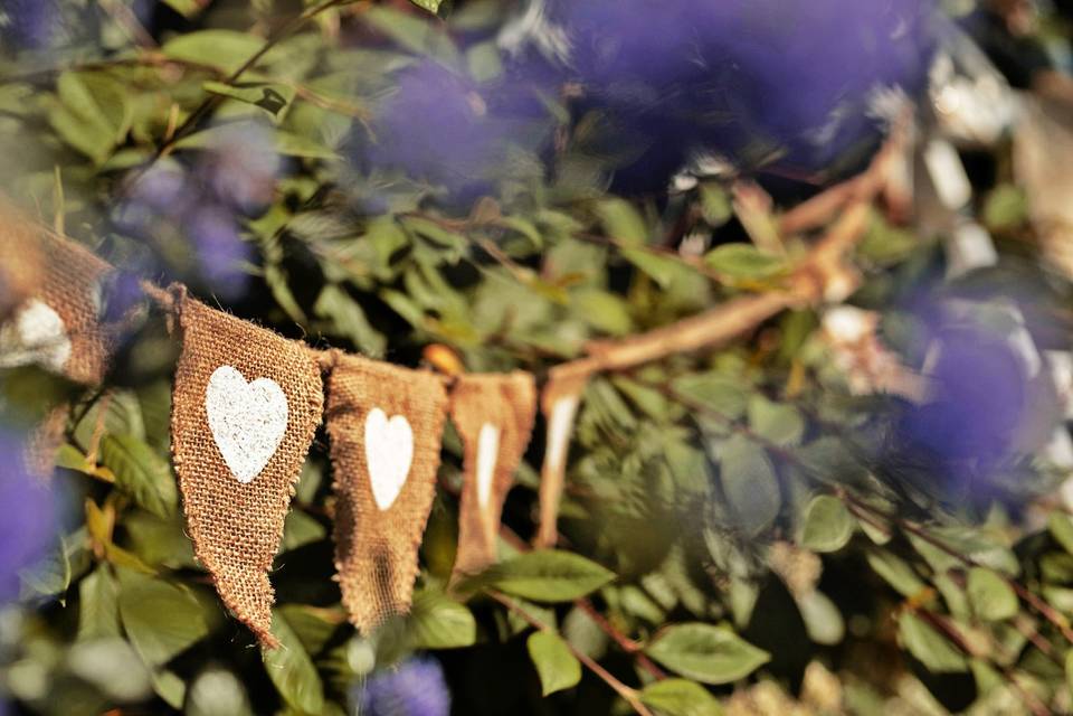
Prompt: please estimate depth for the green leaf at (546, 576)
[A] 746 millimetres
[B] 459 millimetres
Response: A

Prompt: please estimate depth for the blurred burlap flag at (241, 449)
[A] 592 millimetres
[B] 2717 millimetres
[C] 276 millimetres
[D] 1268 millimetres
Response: A

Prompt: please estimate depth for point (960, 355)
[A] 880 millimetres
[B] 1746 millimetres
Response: A

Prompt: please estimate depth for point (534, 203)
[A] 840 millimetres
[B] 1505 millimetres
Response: A

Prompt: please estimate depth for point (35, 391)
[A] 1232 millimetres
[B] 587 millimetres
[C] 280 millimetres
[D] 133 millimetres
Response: B

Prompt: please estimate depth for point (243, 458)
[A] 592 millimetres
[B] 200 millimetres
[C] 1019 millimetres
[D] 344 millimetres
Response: A

